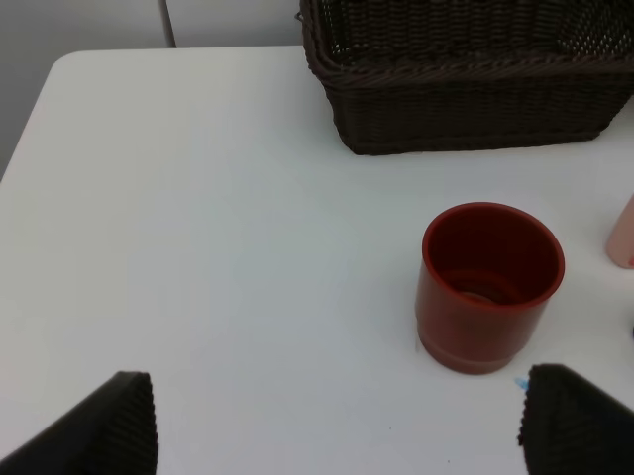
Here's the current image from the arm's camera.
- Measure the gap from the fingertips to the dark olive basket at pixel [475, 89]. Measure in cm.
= 42.1
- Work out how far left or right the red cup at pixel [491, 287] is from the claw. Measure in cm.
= right: 12.3
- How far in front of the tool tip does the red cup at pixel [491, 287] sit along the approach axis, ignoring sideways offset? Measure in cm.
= 29.1
